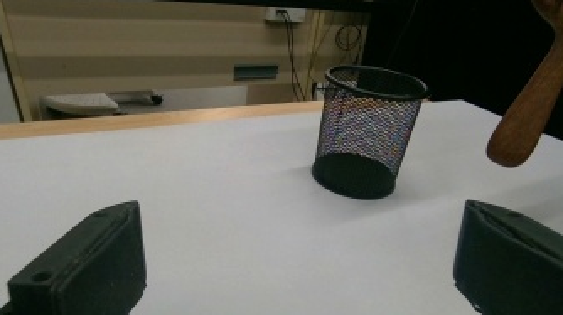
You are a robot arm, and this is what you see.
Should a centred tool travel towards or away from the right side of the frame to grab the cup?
towards
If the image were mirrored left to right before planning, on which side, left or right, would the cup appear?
left
